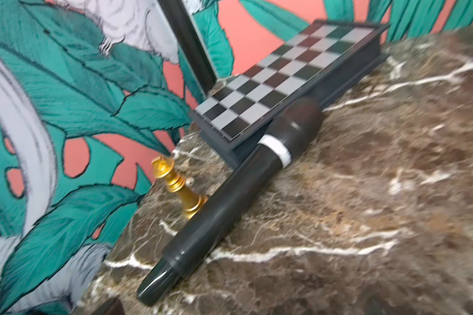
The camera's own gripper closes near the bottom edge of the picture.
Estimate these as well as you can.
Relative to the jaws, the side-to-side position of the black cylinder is 10 mm to the left.
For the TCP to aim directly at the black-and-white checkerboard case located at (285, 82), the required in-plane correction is 53 mm to the right and 42 mm up.
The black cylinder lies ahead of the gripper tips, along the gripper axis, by 129 mm.
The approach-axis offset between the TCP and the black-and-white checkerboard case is 251 mm.
